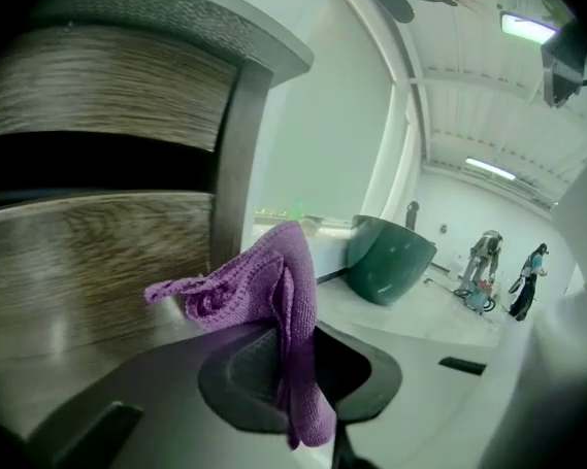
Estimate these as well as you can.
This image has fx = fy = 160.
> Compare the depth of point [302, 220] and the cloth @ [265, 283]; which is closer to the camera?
The cloth @ [265, 283]
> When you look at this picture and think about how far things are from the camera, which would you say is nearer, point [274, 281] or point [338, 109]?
Point [274, 281]
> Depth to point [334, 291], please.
127.5 cm
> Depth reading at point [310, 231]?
107.3 cm
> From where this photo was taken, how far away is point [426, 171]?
327.9 cm
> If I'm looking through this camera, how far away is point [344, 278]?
153.9 cm
